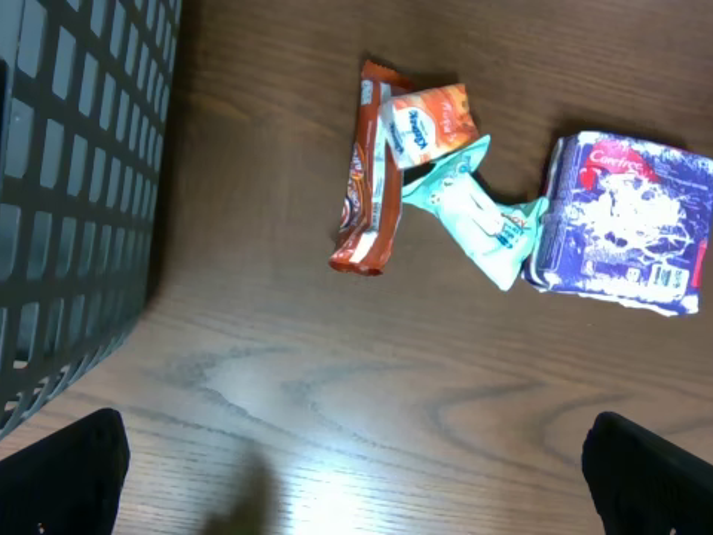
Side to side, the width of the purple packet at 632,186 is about 12.3 cm.
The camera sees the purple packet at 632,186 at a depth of 36.0 cm.
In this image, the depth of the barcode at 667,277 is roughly 36.5 cm.
